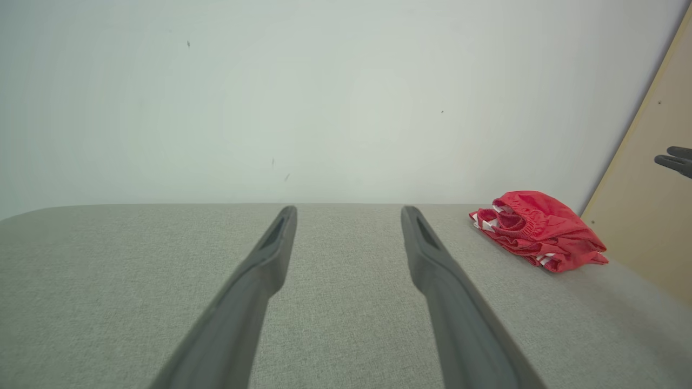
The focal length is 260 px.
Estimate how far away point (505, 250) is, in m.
0.43
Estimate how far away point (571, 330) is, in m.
0.30
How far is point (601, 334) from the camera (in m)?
0.31
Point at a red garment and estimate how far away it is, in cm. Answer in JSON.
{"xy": [534, 227], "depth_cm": 39.5}
